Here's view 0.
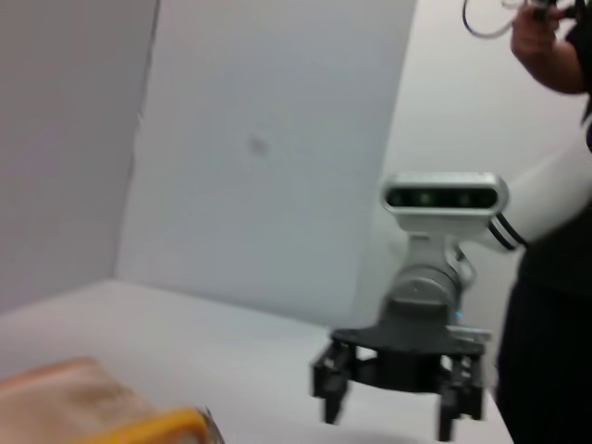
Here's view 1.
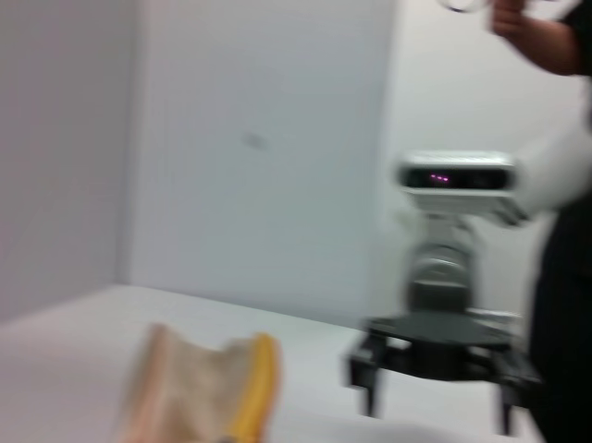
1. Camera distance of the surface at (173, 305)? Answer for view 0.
Around 86.2 cm.
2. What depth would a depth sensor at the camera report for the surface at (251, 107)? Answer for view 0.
It's roughly 90.6 cm from the lens.
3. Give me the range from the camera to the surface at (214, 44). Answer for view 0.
Close to 90.6 cm.
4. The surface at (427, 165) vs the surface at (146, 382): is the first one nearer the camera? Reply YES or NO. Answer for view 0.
NO.
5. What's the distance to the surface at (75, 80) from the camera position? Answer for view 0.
It's 73.5 cm away.
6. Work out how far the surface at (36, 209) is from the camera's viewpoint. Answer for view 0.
About 70.9 cm from the camera.
